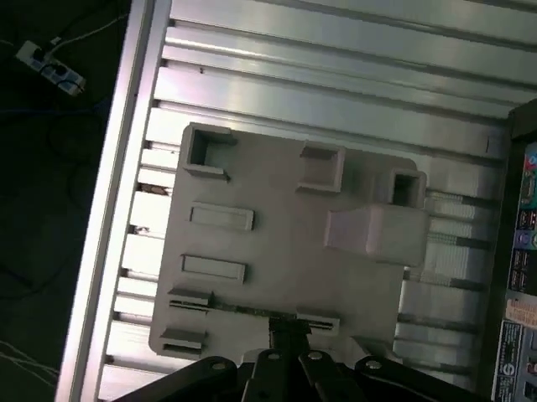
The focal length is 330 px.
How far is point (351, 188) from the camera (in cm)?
30.3
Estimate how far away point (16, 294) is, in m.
1.096
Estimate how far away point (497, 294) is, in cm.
29.0
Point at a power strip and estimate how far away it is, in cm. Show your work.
Location: (71, 83)
Endpoints: (21, 48), (82, 90)
Apparent span = √((82 − 21)² + (90 − 48)²) = 74 px
Real span ≈ 23.7 cm
Distance from the camera = focal length × real span ÷ apparent span = 330 × 23.7 ÷ 74 = 105.7 cm
